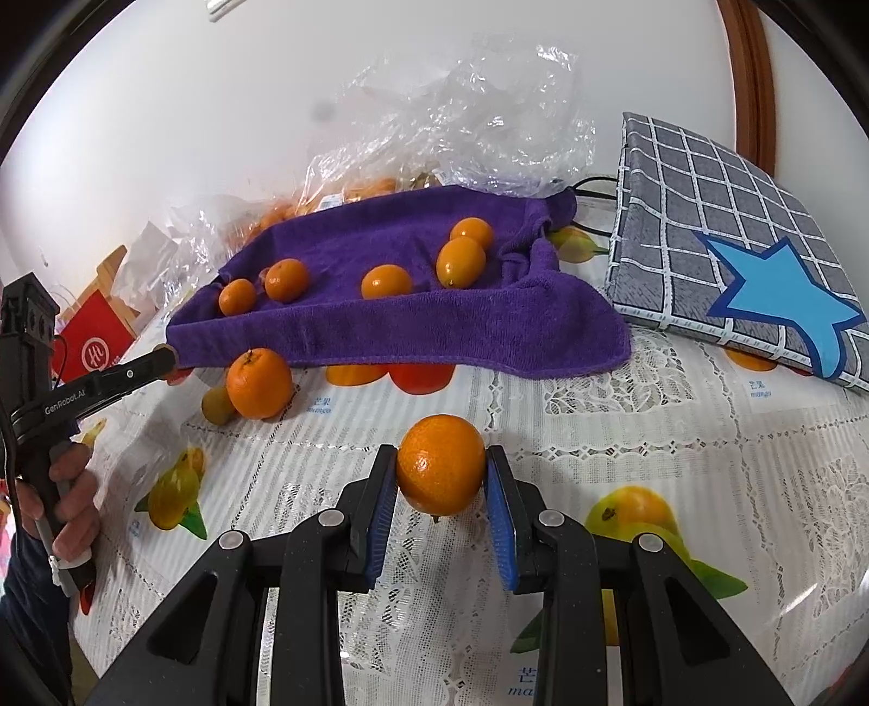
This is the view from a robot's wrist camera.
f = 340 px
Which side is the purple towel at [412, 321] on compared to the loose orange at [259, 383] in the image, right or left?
right
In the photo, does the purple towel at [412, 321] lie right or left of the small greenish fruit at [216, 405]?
right
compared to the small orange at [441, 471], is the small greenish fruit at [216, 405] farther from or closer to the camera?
farther
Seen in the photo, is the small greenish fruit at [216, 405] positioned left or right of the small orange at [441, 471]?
left
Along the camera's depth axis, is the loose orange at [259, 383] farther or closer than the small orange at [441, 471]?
farther
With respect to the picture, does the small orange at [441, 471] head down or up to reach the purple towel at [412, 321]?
up
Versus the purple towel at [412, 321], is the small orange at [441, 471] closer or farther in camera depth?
closer
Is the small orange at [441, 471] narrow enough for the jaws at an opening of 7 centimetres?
Yes.
